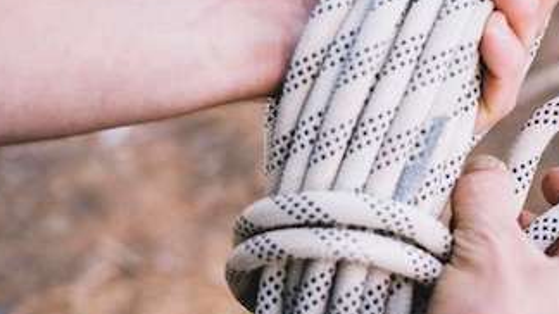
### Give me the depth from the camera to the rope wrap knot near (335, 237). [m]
I'd estimate 0.611 m.

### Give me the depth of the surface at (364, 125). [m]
I'd estimate 0.627 m.

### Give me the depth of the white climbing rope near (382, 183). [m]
I'd estimate 0.623 m.

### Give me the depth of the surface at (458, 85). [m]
I'd estimate 0.631 m.

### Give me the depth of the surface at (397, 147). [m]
I'd estimate 0.625 m.

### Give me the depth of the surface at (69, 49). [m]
I'd estimate 0.678 m.

